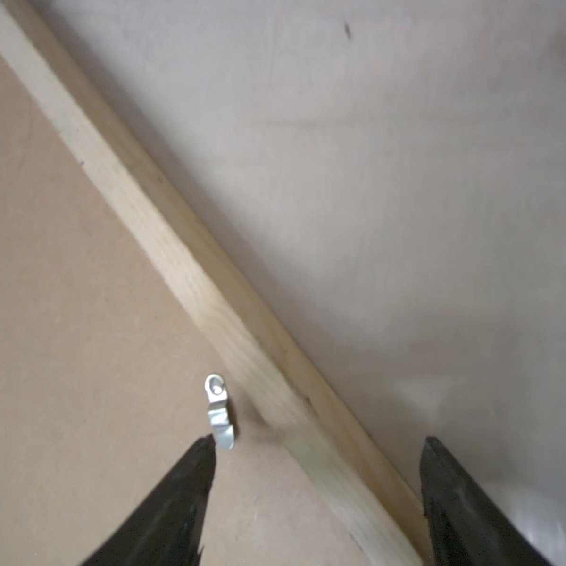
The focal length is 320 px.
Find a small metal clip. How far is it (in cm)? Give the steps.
Position in the image: (215, 387)
Edges: (212, 374), (225, 449)
Size in pixels = sqrt((225 - 212)^2 + (449 - 374)^2) = 76 px
Actual size: about 2.8 cm
Distance = focal length * actual size / size in pixels = 320 * 2.8 / 76 = 11.8 cm
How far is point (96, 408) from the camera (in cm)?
14.6
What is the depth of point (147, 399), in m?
0.136
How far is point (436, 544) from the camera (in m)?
0.084
